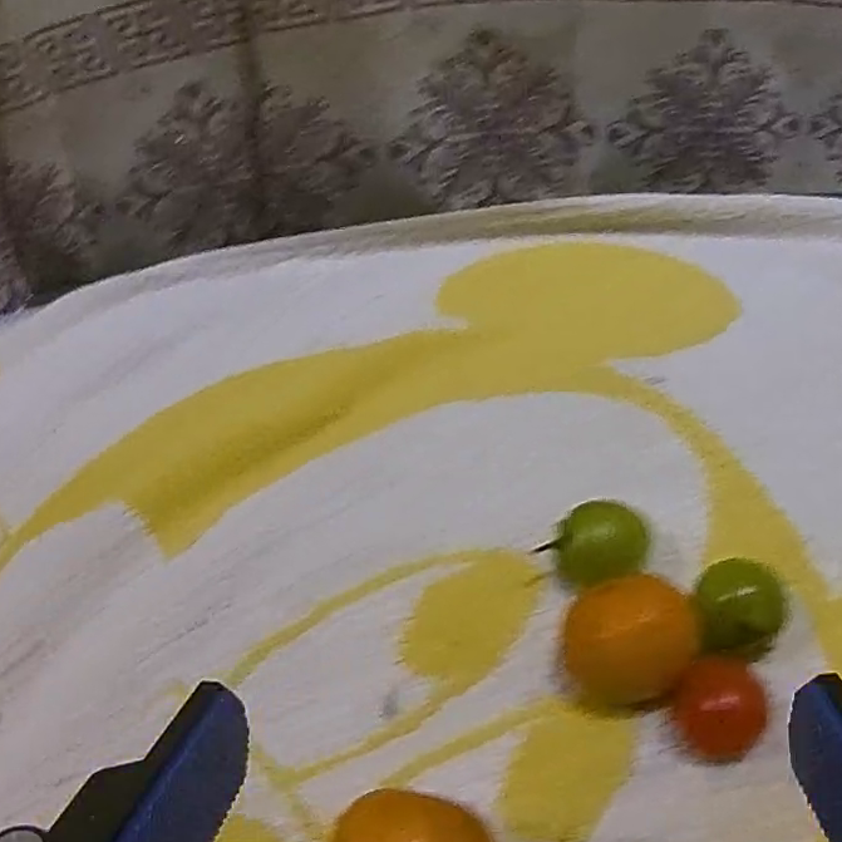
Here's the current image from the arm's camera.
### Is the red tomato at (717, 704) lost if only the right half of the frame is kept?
no

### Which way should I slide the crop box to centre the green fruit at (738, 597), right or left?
right

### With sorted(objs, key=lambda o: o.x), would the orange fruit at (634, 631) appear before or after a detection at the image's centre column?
after

